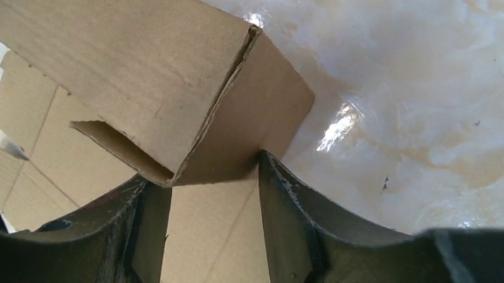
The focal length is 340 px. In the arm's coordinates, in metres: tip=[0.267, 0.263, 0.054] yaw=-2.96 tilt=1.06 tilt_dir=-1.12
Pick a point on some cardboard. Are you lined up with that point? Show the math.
Cardboard: at (188, 89)
Spot straight below the gripper: (215, 161)
Error right in the picture ≈ 0.015 m, after correcting for the viewing angle (in raw pixels, the point is left of the landing spot)
Error up in the picture ≈ 0.022 m
Picture right, in the arm's axes = (cos(yaw), sin(yaw)) = (cos(-2.96), sin(-2.96)) = (-0.984, -0.181)
Picture up, in the arm's axes = (-sin(yaw), cos(yaw)) = (0.181, -0.984)
Move = error right × picture right + error up × picture up = 0.015 × (-0.984, -0.181) + 0.022 × (0.181, -0.984) = (-0.011, -0.024) m
Goal = tip + move = (0.267, 0.263) + (-0.011, -0.024) = (0.256, 0.239) m
Length of the move = √((-0.011)² + (-0.024)²) = 0.026 m
Lined up (within 0.02 m)? 0.026 ≥ 0.02, so no
